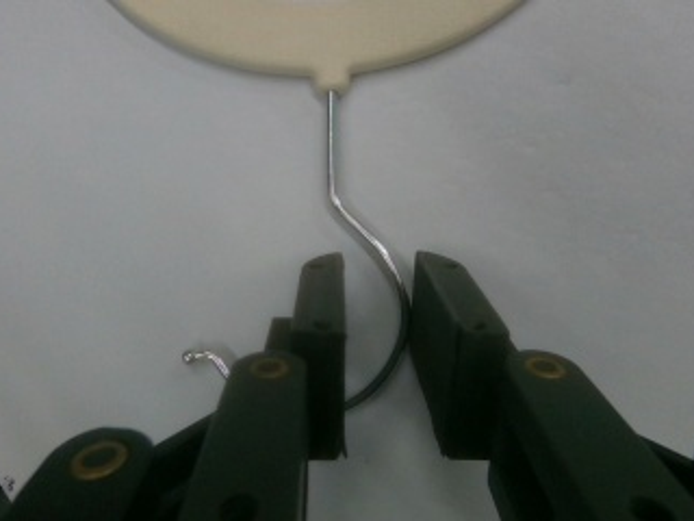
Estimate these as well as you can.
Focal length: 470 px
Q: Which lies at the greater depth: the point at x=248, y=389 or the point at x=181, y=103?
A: point at x=181, y=103
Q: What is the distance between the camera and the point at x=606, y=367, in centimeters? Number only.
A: 11.2
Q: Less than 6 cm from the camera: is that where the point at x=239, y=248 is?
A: No
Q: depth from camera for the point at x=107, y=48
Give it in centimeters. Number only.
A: 12.5
